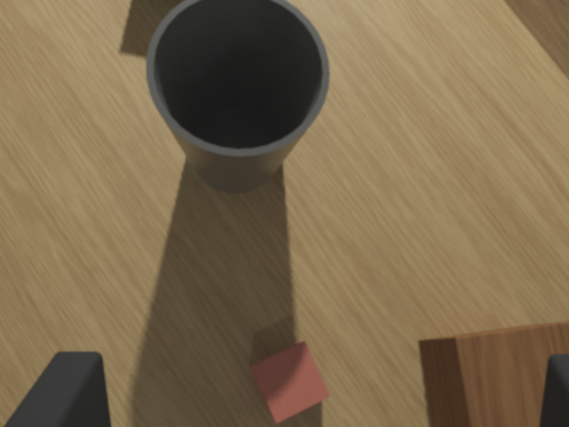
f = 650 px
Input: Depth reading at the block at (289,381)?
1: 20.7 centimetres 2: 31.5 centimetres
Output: 2
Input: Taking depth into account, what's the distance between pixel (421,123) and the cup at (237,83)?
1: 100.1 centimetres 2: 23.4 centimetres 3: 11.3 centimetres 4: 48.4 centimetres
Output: 3
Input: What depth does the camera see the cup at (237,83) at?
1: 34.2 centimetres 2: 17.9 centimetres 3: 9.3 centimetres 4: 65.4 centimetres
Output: 1
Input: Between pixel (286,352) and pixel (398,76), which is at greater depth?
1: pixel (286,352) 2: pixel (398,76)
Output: 2
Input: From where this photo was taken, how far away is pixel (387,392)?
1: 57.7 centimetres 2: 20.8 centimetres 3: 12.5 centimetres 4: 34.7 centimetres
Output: 4
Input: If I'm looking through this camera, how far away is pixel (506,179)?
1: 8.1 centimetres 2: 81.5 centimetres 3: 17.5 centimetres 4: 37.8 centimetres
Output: 4
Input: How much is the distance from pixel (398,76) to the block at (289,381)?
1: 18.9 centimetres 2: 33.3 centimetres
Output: 1
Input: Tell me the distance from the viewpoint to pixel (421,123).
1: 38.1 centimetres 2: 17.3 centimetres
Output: 1
